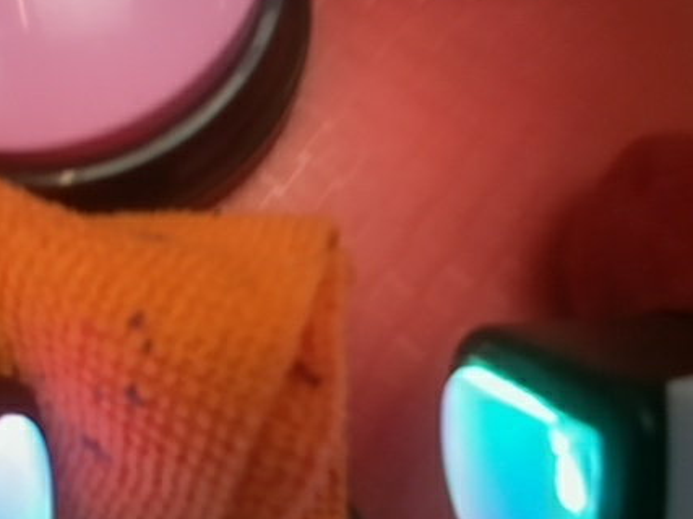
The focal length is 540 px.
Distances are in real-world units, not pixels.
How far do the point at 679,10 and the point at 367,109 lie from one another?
0.08 m

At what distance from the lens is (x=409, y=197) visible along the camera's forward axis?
104 millimetres

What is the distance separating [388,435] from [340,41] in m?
0.07

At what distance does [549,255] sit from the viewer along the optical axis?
109 mm

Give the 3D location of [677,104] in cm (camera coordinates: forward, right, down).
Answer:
(12.0, 7.2, -3.3)

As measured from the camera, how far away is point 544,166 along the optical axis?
0.362ft

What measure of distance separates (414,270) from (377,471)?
0.119ft

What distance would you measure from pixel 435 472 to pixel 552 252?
47 mm

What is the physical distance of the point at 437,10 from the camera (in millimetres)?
110

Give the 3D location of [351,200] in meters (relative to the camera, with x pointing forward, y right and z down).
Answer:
(0.101, 0.001, -0.011)

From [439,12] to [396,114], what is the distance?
0.03 metres

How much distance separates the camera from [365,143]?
0.10 meters

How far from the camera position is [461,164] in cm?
10.7

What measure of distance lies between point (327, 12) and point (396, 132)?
0.03m

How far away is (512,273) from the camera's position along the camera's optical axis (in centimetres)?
10.6

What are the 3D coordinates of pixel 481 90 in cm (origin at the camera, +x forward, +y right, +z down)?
(11.0, 2.7, -3.4)

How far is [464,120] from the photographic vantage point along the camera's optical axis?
0.354 feet

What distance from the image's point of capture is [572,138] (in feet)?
0.37
